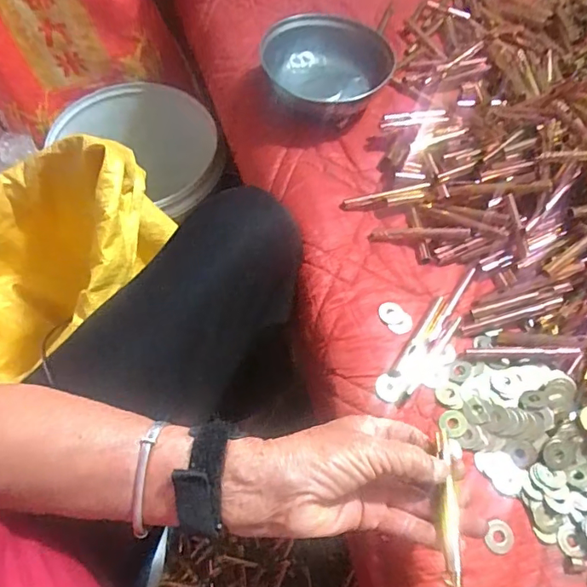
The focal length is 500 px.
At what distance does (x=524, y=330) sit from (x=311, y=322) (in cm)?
18.5

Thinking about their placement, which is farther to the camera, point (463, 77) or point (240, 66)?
point (240, 66)

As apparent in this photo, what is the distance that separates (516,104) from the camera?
52.1cm

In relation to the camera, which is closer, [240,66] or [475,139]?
[475,139]

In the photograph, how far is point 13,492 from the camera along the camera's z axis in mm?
295

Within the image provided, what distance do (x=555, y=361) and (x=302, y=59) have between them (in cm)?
42.5

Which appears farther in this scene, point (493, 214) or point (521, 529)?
point (493, 214)

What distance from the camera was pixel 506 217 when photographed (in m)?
0.459

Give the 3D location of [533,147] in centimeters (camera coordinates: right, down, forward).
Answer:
(22.5, -13.6, 46.9)

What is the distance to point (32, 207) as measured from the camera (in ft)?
1.998

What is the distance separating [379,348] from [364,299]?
5.0 cm

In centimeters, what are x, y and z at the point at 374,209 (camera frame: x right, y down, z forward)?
(8.1, -8.3, 49.5)

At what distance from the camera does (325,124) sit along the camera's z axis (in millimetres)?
537

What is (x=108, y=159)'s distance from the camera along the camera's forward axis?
1.598 feet

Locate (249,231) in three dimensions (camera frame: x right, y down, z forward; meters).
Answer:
(-0.039, -0.055, 0.441)

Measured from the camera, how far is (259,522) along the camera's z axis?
0.955 ft

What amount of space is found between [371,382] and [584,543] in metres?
0.189

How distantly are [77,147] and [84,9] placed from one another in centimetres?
35.0

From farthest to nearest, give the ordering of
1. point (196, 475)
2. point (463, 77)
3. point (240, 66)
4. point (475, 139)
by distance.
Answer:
point (240, 66) > point (463, 77) > point (475, 139) > point (196, 475)

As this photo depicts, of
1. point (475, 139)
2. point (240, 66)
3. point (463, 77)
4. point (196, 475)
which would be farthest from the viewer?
point (240, 66)

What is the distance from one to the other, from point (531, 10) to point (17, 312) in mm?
770

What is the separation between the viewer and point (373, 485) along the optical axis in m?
0.327

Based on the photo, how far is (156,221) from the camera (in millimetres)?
579
